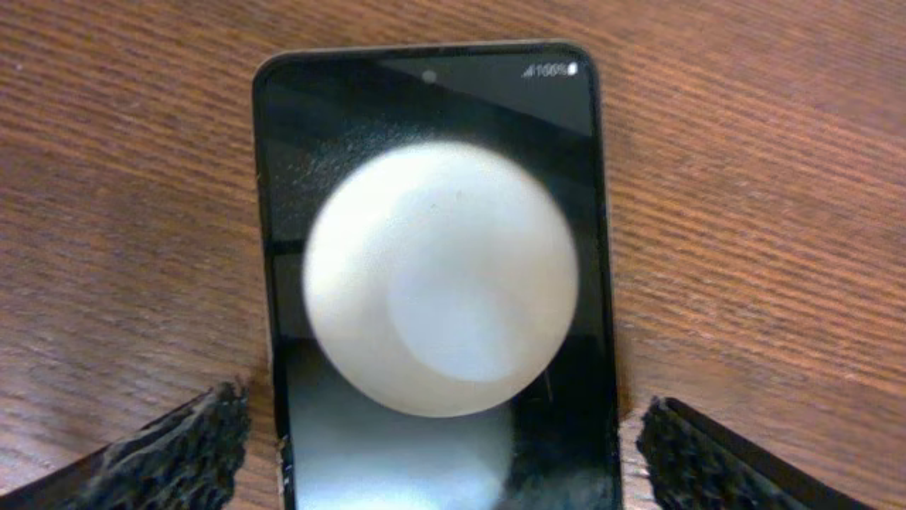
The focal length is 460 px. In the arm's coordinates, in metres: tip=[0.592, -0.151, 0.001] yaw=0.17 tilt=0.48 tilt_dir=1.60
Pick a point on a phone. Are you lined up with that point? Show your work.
Phone: at (432, 139)
Going straight down, the gripper lands at: (448, 414)
Offset right in the image ≈ -0.004 m
Offset up in the image ≈ 0.059 m
Image right, in the arm's axes = (cos(yaw), sin(yaw)) = (cos(0.17), sin(0.17)) = (0.986, 0.169)
Image up, in the arm's axes = (-sin(yaw), cos(yaw)) = (-0.169, 0.986)
Move = offset right * image right + offset up * image up = -0.004 * (0.986, 0.169) + 0.059 * (-0.169, 0.986) = (-0.014, 0.057) m
New position = tip + move = (0.592, -0.151) + (-0.014, 0.057) = (0.578, -0.094) m
Distance to move = sqrt((-0.014)^2 + 0.057^2) = 0.059 m
Lined up (within 0.02 m)? 0.059 >= 0.02, so no
